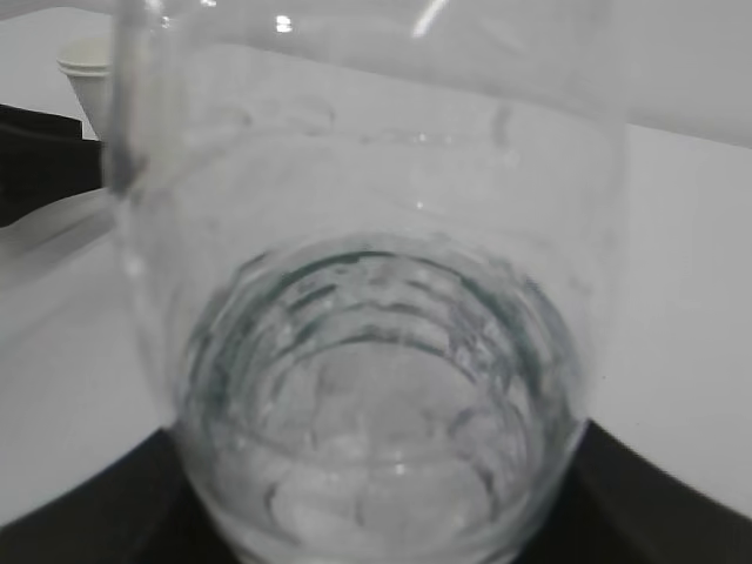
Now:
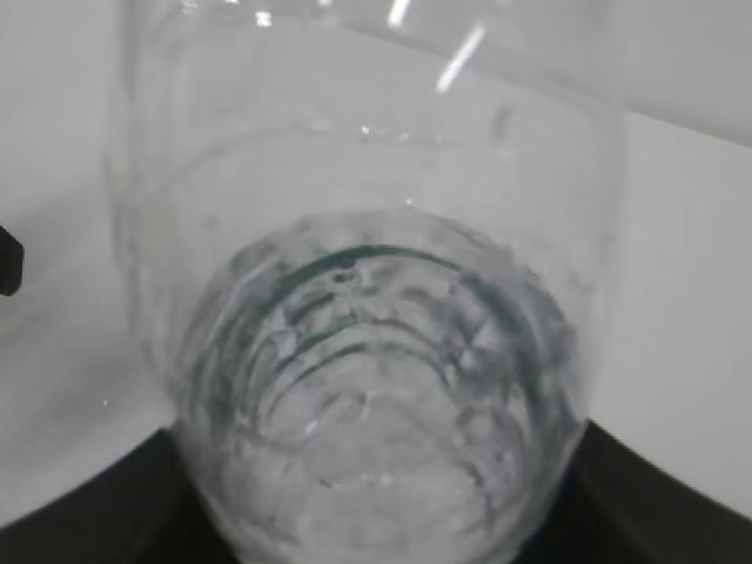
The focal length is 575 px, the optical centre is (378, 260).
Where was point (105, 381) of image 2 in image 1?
hidden
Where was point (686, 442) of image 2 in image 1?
out of view
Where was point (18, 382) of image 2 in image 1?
hidden
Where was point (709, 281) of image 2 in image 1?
out of view
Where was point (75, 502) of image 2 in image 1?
on the gripper
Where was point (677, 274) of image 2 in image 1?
out of view
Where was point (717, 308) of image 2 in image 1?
out of view
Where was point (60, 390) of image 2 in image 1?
hidden
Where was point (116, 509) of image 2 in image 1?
on the gripper
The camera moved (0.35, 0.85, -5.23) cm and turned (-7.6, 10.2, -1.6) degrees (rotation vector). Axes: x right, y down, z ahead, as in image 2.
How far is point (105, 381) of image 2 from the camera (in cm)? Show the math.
Same point in image 1: hidden, so can't triangulate
Depth ≈ 25.3 cm
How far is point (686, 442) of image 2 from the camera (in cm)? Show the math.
Same point in image 1: out of view, so can't triangulate
Depth ≈ 26.5 cm
